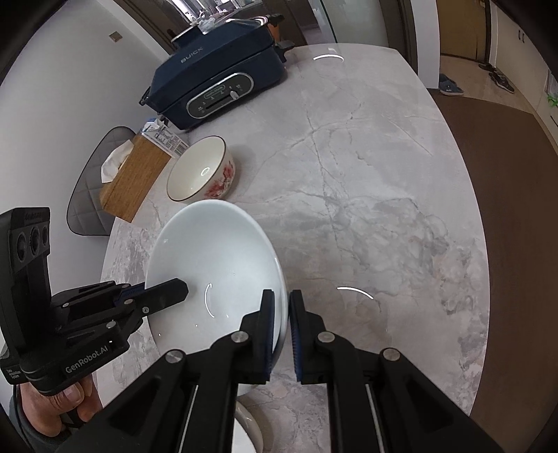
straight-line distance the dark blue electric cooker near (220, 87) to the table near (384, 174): 0.36 metres
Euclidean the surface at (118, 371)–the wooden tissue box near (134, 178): 0.46 metres
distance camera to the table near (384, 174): 0.23 metres
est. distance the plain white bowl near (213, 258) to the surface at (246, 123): 0.32 metres
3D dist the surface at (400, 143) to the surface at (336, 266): 0.19 metres
